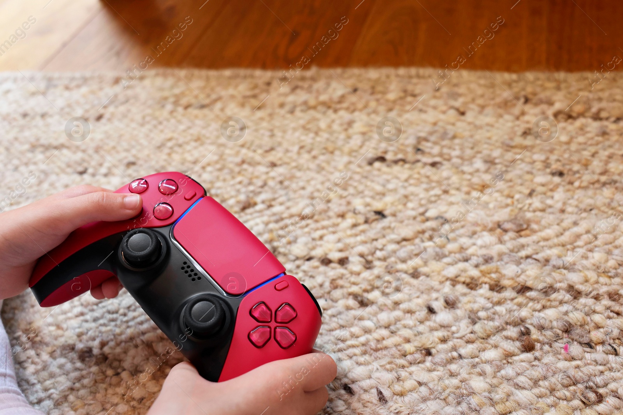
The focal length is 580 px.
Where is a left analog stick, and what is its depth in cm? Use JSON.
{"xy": [141, 247], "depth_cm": 31.5}
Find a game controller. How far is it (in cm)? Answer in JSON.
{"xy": [189, 279], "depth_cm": 31.7}
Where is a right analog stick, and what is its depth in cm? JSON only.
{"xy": [204, 315], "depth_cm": 30.0}
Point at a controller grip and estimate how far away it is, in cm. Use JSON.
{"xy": [104, 239], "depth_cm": 33.1}
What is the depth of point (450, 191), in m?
0.418
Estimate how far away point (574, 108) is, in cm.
45.1
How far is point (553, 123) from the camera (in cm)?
44.7
